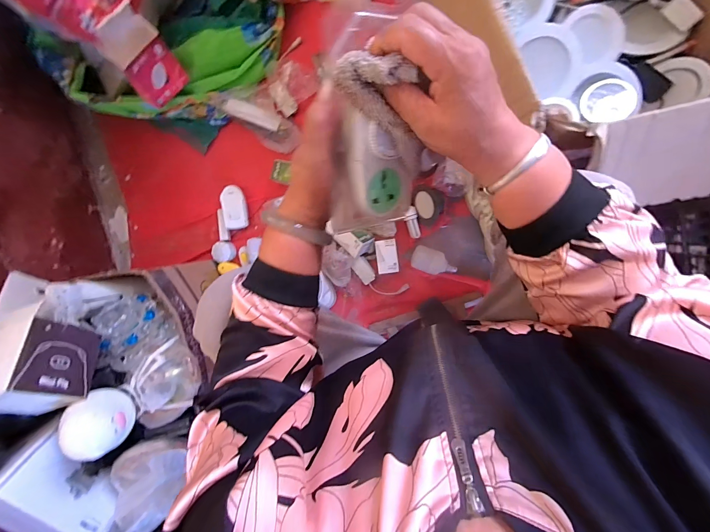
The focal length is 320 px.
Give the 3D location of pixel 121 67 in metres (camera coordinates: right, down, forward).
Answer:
(-0.456, -0.388, 0.616)

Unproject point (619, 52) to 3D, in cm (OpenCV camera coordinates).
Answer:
(47.2, -38.1, 56.3)

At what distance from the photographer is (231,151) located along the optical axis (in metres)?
0.853

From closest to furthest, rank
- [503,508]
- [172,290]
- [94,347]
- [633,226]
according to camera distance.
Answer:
[503,508] → [633,226] → [94,347] → [172,290]

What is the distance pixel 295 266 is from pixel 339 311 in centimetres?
54.2

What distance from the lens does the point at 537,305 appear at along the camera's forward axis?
0.317m

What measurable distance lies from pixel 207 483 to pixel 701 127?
671 mm

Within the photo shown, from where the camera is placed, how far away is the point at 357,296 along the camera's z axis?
820mm

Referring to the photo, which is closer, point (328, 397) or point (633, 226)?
point (633, 226)

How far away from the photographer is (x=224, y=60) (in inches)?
28.85

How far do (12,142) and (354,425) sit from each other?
1009 mm

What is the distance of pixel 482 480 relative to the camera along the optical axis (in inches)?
7.33

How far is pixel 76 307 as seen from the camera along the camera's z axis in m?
0.566

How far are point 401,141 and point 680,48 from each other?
67.0cm

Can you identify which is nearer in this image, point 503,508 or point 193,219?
point 503,508

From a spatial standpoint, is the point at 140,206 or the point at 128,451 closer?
the point at 128,451

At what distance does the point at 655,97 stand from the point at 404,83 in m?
0.619

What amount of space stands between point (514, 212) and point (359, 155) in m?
0.139

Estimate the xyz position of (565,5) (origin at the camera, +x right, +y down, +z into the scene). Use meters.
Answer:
(0.371, -0.459, 0.555)

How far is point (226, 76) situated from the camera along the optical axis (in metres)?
0.755

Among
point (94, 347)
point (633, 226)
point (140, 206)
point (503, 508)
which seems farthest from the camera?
point (140, 206)

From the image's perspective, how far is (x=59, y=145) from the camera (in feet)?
2.715

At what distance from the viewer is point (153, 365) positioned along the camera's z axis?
0.533 meters
